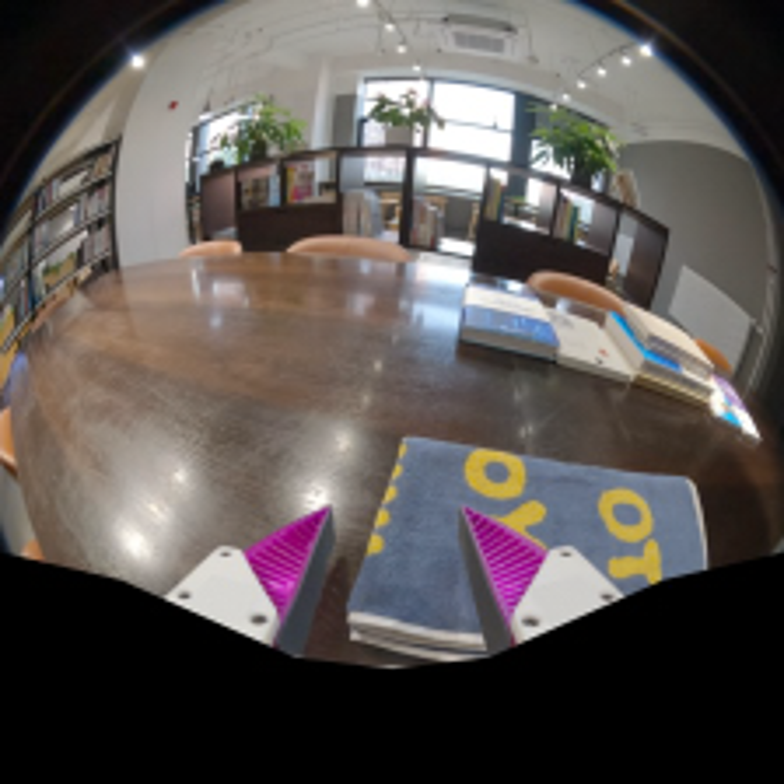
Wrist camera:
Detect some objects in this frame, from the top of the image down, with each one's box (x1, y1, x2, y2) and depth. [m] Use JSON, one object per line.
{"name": "dark wooden bookshelf", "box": [200, 147, 668, 308], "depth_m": 1.518}
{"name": "book", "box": [287, 161, 315, 203], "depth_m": 1.394}
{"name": "orange chair", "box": [287, 234, 413, 262], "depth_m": 0.838}
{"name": "orange chair", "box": [525, 270, 623, 315], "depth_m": 0.741}
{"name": "book", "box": [458, 284, 560, 360], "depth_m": 0.452}
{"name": "book", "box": [550, 308, 634, 382], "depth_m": 0.444}
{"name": "folded blue towel", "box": [346, 438, 707, 651], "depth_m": 0.195}

